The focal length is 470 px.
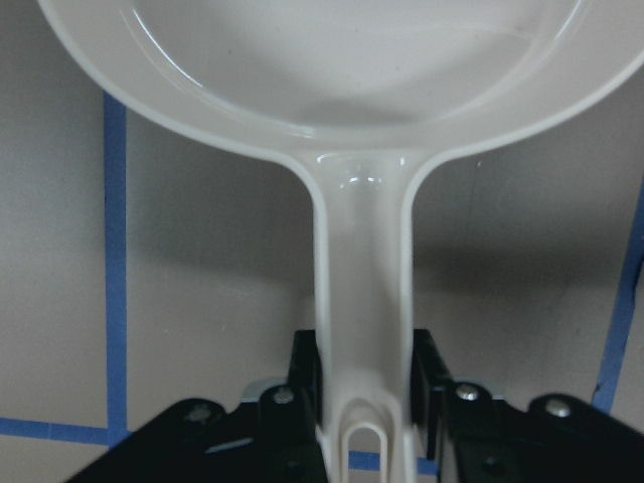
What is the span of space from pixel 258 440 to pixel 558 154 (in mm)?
180

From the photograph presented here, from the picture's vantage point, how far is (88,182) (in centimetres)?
21.0

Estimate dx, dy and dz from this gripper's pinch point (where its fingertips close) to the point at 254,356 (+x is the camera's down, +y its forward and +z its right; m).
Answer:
(0.017, 0.065, -0.048)

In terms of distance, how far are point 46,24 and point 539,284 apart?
24.3 cm

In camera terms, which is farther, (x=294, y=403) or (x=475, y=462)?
(x=294, y=403)

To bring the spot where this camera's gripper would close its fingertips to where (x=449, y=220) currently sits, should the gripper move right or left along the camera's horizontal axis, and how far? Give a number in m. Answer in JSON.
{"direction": "right", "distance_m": 0.042}

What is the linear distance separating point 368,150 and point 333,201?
0.069 ft

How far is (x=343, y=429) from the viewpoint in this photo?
148 millimetres

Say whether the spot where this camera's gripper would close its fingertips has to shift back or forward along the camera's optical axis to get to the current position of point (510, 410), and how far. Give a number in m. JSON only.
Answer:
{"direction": "back", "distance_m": 0.055}

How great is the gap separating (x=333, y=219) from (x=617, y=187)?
139 mm

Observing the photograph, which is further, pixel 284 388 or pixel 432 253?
pixel 432 253

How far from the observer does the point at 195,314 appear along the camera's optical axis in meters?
0.221

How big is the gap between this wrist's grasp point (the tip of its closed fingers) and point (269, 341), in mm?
76

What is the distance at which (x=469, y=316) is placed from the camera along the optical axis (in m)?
0.220

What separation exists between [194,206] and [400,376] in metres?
0.120

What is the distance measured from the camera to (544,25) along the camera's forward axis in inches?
7.33

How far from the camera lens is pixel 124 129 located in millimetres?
205

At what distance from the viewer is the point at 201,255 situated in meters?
0.215

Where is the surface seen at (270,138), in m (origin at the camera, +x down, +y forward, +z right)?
(-0.040, 0.185, -0.024)

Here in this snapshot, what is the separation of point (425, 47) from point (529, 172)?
0.071m

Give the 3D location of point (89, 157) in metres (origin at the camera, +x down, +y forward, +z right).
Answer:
(-0.037, 0.207, -0.106)

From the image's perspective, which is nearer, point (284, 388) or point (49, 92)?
point (284, 388)

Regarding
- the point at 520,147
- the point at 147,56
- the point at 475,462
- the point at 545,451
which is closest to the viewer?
the point at 475,462

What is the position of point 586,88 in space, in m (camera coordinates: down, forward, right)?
(-0.049, 0.152, 0.083)

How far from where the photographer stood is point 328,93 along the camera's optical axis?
19.5 centimetres

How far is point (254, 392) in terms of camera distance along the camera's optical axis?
11.2 centimetres

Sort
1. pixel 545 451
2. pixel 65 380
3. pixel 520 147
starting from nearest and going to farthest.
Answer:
1. pixel 545 451
2. pixel 520 147
3. pixel 65 380
